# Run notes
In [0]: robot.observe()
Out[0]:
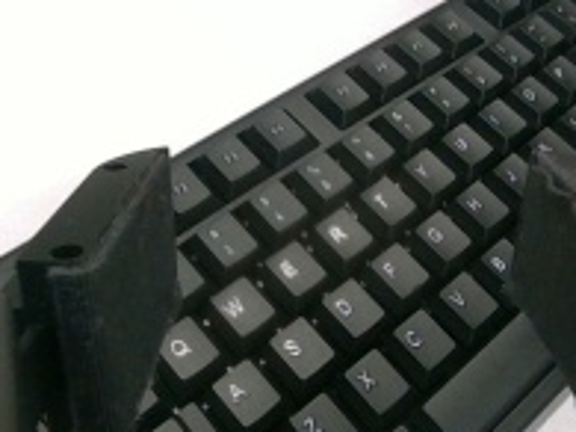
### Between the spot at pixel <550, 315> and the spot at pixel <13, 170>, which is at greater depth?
Probably the spot at pixel <13, 170>.

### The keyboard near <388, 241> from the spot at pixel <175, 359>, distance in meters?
Somewhere around 0.072m.

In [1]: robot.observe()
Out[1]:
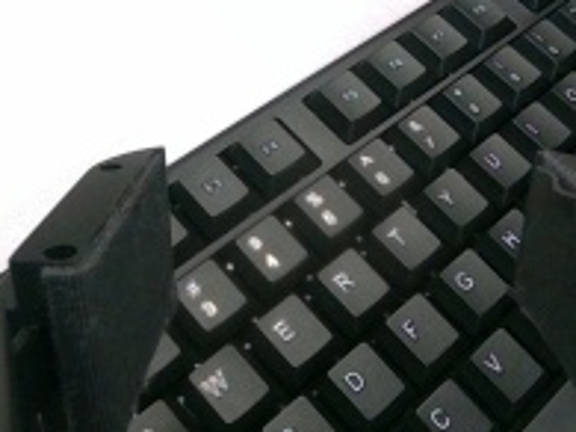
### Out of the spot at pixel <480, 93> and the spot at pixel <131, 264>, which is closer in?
The spot at pixel <131, 264>, by the look of it.

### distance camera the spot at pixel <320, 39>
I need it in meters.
It's 0.220m away.

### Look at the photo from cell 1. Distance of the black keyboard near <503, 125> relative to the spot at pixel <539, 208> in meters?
Best guess: 0.090m.

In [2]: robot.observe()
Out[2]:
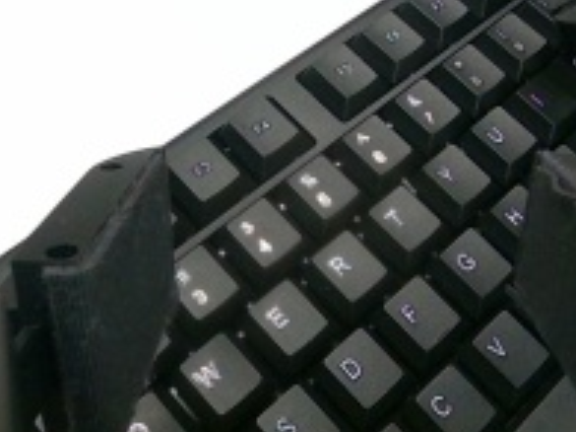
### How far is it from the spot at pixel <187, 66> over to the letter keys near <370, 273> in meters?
I get 0.092m.

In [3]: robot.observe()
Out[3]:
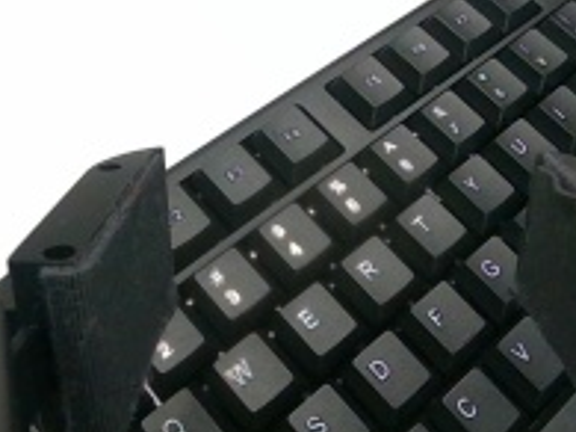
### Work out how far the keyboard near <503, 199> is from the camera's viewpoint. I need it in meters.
0.162m, roughly.

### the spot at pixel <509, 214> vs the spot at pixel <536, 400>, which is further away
the spot at pixel <509, 214>

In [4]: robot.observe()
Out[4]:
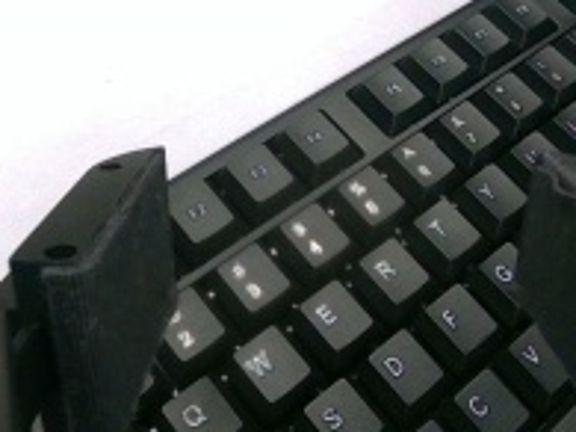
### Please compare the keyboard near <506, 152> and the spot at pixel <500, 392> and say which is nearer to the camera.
Going with the spot at pixel <500, 392>.

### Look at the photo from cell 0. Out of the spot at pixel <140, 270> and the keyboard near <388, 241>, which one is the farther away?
The keyboard near <388, 241> is the more distant one.

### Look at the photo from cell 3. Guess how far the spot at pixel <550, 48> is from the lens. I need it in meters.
It's roughly 0.187m from the lens.

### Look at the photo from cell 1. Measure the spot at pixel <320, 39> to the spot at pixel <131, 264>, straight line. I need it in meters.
Best guess: 0.146m.

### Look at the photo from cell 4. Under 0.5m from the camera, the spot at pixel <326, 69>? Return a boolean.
true

